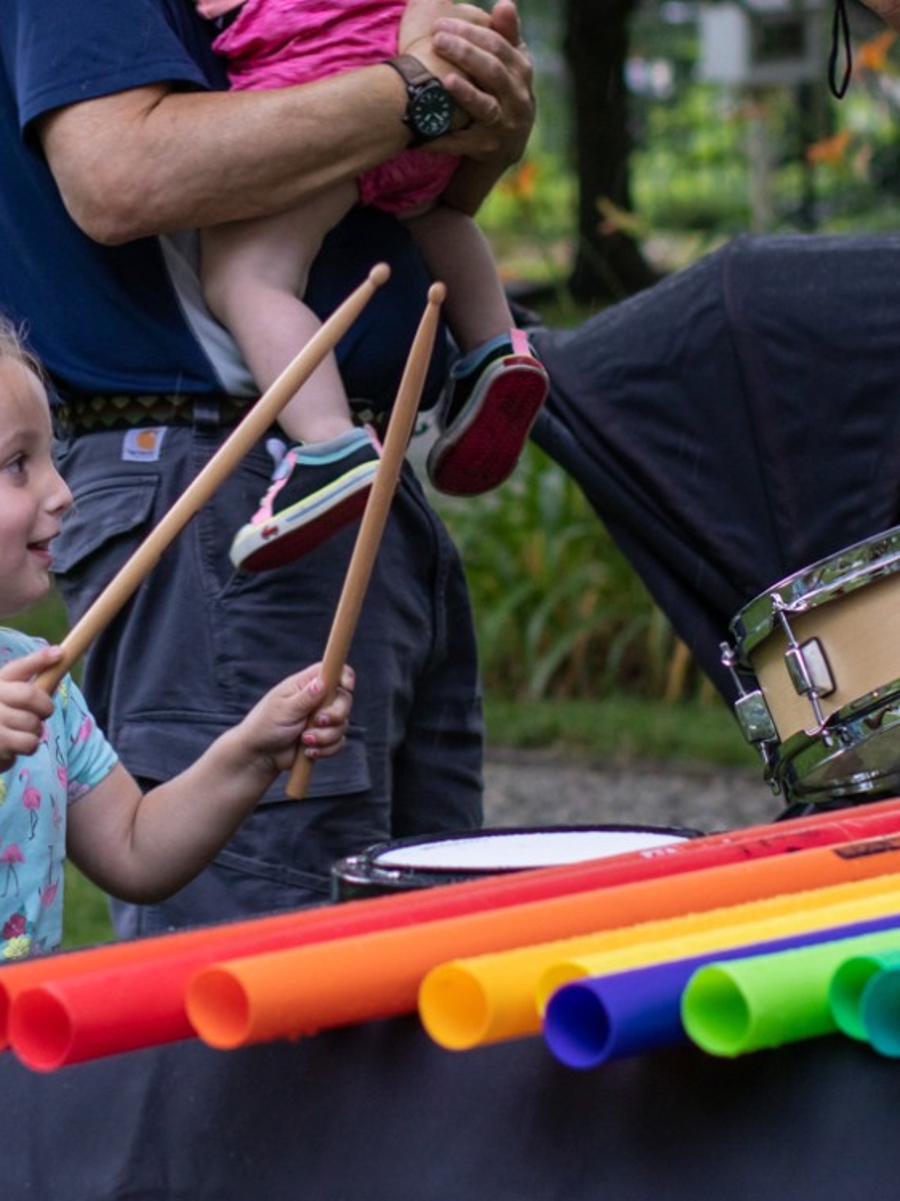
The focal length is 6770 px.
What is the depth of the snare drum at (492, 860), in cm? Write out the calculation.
Edge pixels: (331, 892), (697, 832)
Physical span: about 20.5 cm
Span in pixels = sqrt((697 - 331)^2 + (892 - 832)^2) = 371 px
Depth = focal length * physical span / span in pixels = 6770 * 20.5 / 371 = 374.1 cm
